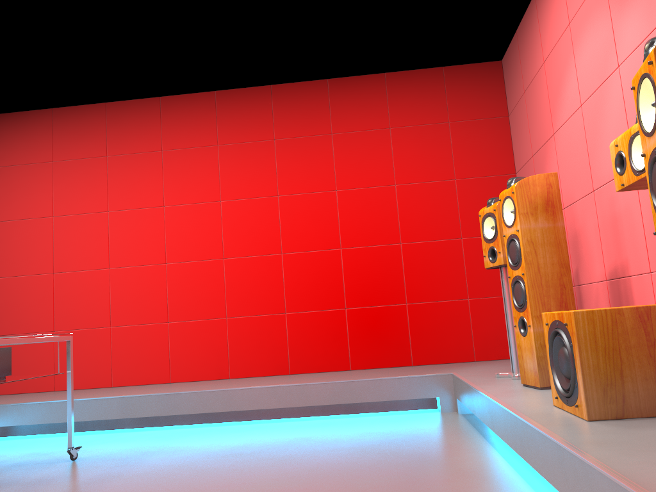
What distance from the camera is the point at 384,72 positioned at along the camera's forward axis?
4.93m

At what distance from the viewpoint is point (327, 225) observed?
15.7 feet

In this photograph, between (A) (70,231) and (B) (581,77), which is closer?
(B) (581,77)

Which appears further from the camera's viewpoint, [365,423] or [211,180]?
[211,180]

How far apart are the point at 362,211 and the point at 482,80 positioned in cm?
151

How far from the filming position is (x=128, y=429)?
405 centimetres

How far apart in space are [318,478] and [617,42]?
2.44 metres

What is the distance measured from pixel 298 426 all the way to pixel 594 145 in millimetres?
2420

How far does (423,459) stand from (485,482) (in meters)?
0.44

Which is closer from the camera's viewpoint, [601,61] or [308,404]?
[601,61]

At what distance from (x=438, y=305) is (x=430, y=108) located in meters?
1.67

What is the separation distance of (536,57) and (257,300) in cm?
281

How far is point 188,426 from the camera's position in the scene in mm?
3961

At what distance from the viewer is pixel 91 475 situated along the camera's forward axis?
273 centimetres

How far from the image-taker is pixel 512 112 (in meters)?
4.67

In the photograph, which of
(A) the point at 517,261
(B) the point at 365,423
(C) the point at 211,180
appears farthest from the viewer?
(C) the point at 211,180

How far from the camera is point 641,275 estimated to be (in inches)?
106

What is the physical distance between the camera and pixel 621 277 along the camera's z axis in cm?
290

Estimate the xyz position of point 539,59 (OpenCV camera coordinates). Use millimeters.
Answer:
(1445, -1270, 3877)

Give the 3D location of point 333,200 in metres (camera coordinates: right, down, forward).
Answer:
(0.05, -0.38, 4.80)

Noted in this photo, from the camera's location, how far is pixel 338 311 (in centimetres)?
468

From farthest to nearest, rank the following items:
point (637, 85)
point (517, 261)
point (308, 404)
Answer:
point (308, 404) > point (517, 261) > point (637, 85)

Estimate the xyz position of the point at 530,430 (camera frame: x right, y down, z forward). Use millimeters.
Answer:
(676, 616, 1893)
